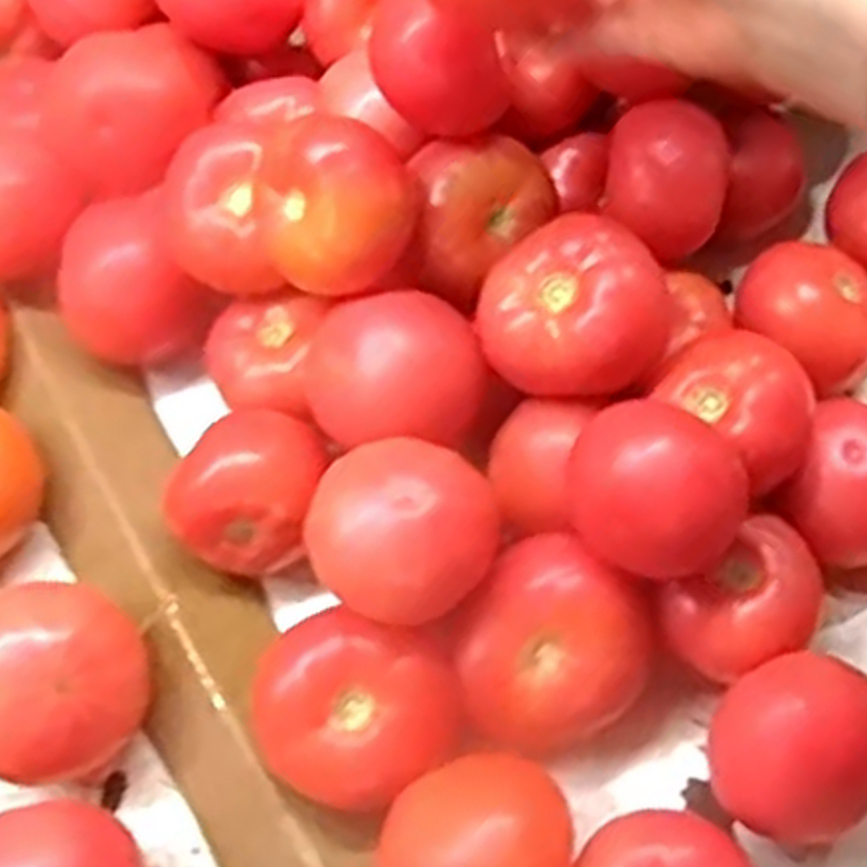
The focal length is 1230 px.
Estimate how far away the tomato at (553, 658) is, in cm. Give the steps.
Opposite edges: (553, 533), (553, 754)
Physical size ≈ 9.7 cm
Apparent size = 754 - 533 = 221 px
Depth = focal length * physical size / apparent size = 1230 * 9.7 / 221 = 54.0 cm
